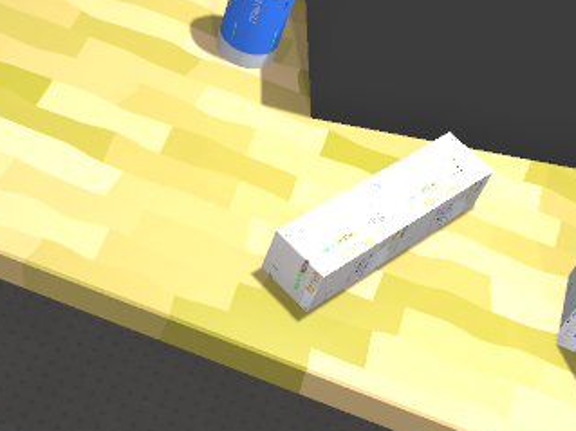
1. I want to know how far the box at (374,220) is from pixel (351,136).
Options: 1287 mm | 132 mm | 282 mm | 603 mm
132 mm
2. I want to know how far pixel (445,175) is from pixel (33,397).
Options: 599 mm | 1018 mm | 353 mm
1018 mm
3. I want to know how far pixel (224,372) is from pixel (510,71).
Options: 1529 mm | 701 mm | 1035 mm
1035 mm
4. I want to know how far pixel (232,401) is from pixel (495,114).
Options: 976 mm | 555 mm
976 mm
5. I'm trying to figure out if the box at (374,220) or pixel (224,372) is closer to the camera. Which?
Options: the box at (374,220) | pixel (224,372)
the box at (374,220)
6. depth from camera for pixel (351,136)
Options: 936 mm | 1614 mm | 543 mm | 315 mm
936 mm
